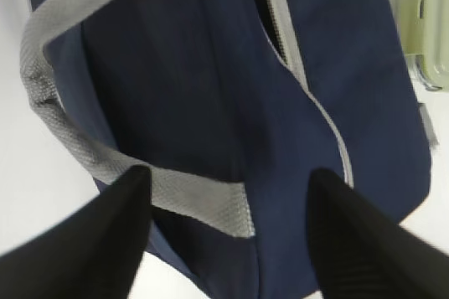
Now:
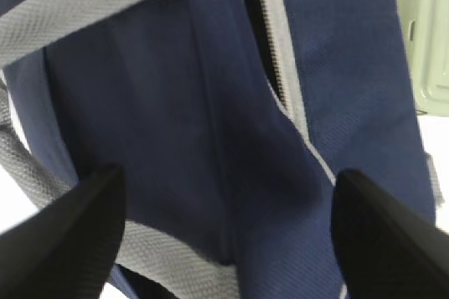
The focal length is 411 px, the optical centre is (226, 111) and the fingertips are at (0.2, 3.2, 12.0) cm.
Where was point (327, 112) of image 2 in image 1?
[323, 61]
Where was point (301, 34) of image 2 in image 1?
out of view
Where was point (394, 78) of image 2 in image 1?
[383, 33]
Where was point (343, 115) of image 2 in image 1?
[338, 64]
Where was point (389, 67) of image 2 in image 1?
[378, 24]
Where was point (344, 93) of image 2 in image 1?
[338, 44]
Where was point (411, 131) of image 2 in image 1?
[401, 78]
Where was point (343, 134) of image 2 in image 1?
[339, 80]
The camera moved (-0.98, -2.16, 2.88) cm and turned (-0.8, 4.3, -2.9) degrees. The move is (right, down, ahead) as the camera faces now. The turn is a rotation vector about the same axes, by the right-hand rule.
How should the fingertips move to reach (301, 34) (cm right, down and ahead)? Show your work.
In image 1: out of view, so can't triangulate
Depth ≈ 14.8 cm
Right of the camera = (x − centre x) × depth ÷ focal length = (301 − 226) × 14.8 ÷ 411 = 2.7 cm
Down from the camera = (y − centre y) × depth ÷ focal length = (34 − 111) × 14.8 ÷ 411 = -2.8 cm
Offset = (right, down, depth) − fingertips = (2.7, -2.8, 14.8) − (0.2, 3.2, 12.0) = (2.5, -6.0, 2.8) cm
Between the fingers? no
